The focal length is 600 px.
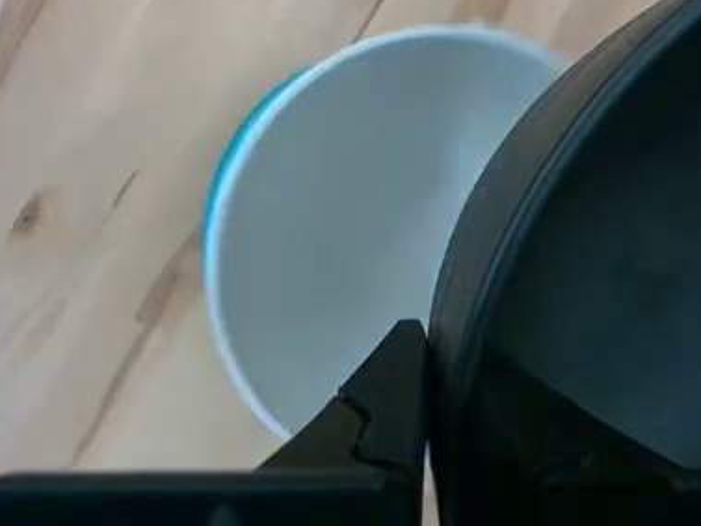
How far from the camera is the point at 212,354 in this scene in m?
0.308

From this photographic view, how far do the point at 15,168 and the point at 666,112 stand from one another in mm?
258

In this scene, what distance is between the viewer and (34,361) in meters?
0.286

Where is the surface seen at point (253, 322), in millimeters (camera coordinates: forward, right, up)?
(194, -30, -19)

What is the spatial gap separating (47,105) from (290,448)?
9.93 inches

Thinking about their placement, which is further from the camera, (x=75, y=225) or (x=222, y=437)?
(x=222, y=437)

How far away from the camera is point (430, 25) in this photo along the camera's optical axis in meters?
0.301

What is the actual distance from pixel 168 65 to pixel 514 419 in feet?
0.827

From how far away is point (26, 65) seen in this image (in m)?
0.258

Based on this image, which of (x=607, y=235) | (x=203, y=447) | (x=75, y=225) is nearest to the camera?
(x=607, y=235)

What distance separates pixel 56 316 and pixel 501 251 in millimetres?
258

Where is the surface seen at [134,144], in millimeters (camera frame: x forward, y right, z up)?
(277, -98, 55)

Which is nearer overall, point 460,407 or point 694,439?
point 460,407

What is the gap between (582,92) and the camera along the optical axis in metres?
0.082

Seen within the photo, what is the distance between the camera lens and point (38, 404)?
29.1cm

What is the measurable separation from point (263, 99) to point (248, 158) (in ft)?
0.390

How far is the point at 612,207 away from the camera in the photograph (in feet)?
0.385

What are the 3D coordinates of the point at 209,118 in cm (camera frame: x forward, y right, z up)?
(28.3, -6.6, 6.8)

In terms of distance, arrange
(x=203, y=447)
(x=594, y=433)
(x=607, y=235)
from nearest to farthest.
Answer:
(x=594, y=433) → (x=607, y=235) → (x=203, y=447)

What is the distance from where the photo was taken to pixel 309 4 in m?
0.283

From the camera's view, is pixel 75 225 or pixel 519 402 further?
pixel 75 225

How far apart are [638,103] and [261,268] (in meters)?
0.124

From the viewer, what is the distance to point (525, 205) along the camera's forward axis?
0.260ft
